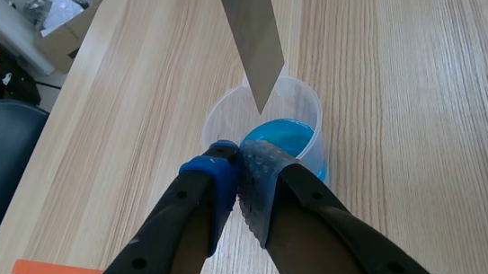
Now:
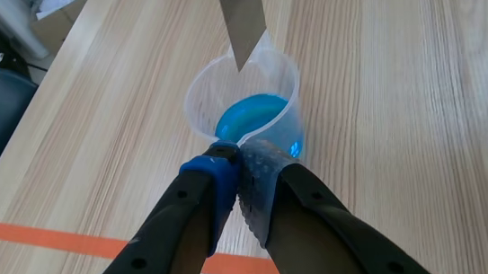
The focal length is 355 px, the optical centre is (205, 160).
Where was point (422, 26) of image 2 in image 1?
[444, 35]
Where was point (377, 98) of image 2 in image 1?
[401, 116]
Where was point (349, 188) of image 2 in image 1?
[379, 215]
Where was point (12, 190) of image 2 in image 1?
[30, 225]
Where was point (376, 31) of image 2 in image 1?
[394, 43]
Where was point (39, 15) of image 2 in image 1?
[43, 32]
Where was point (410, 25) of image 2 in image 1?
[430, 35]
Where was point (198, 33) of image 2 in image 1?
[207, 53]
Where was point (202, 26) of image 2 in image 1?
[211, 45]
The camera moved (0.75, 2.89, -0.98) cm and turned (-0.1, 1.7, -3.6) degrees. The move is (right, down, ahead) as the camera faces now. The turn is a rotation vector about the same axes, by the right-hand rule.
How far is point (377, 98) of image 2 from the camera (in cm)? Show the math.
Match in image 1: (401, 116)
Lens distortion: small
With the camera's turn undone = (401, 116) rotated by (0.1, -1.7, 3.6) degrees = (390, 128)
Disparity in y = 128 - 98 = 30 px
Pixels from centre = 128 - 160 = -32 px
Depth = (focal length · move down - pixels from centre · move ahead) / disparity = (355 · 2.89 - (-32) · (-0.98)) / 30 = (1025.95 - 31.36) / 30 = 994.59 / 30 = 33.2 cm
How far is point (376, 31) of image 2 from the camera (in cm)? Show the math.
Match in image 1: (394, 43)
Lens distortion: small
With the camera's turn undone = (394, 43) rotated by (0.1, -1.7, 3.6) degrees = (388, 56)
Disparity in y = 56 - 31 = 25 px
Pixels from centre = 56 - 160 = -104 px
Depth = (focal length · move down - pixels from centre · move ahead) / disparity = (355 · 2.89 - (-104) · (-0.98)) / 25 = (1025.95 - 101.92) / 25 = 924.03 / 25 = 37.0 cm
